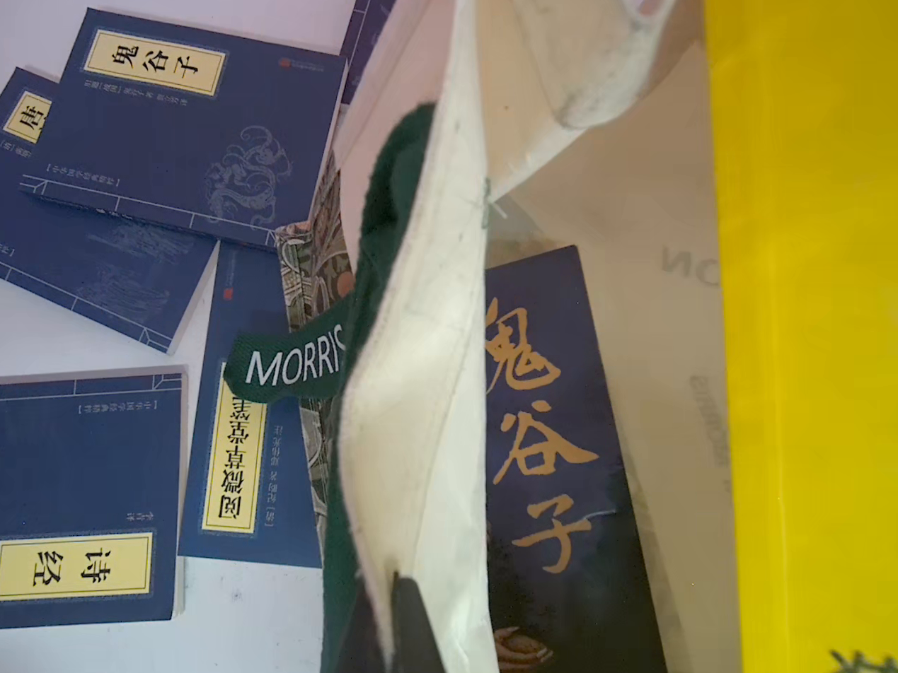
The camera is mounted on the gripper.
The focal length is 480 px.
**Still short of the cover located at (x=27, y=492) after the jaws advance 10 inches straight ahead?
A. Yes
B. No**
B

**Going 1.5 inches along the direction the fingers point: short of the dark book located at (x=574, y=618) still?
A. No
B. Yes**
B

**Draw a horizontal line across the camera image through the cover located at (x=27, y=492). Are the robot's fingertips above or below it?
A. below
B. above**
A

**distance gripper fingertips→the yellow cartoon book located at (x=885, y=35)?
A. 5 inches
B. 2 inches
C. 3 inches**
A

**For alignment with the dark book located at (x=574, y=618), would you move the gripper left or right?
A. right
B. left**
A

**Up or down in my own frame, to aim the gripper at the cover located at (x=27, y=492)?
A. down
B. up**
A

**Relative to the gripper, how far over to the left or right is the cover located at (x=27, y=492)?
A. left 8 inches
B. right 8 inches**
A

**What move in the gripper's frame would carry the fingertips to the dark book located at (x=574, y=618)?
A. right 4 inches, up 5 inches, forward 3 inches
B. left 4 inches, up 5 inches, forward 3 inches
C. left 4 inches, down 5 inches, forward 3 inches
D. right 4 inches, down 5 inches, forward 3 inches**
D

